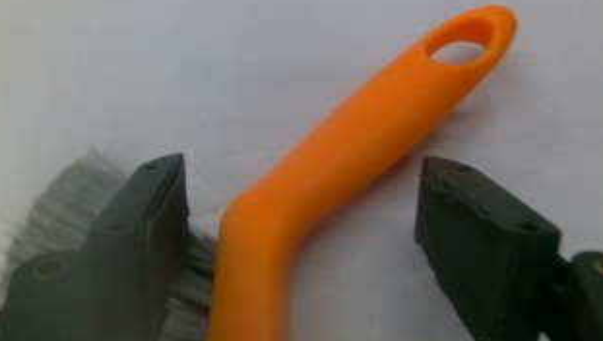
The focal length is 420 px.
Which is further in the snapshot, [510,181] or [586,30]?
[586,30]

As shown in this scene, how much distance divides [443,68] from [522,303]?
0.06m

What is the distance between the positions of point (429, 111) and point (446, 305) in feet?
0.16

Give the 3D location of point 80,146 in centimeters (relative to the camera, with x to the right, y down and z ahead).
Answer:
(-7.6, -0.8, 13.8)

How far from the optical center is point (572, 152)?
0.13 meters

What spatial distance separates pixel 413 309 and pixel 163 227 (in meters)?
0.07

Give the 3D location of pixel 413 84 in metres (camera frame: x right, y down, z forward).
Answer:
(0.028, -0.022, 0.108)

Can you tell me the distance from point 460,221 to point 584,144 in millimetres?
78

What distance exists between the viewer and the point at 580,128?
0.14 metres

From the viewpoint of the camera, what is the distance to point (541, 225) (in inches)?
2.74

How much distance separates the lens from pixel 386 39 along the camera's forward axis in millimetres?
159

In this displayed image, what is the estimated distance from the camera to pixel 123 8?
17.7 cm

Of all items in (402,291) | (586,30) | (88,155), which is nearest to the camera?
(402,291)

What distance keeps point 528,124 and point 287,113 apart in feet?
0.25

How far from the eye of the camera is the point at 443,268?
0.286ft

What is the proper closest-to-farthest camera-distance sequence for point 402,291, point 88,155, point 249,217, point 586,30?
1. point 249,217
2. point 402,291
3. point 88,155
4. point 586,30

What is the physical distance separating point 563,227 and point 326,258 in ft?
0.21

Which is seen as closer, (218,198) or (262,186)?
(262,186)

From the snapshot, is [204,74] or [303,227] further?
[204,74]

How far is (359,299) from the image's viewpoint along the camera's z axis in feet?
0.36

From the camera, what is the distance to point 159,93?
5.89 inches

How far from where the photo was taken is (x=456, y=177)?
0.09 m

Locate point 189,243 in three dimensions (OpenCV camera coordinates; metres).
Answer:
(-0.027, 0.017, 0.098)
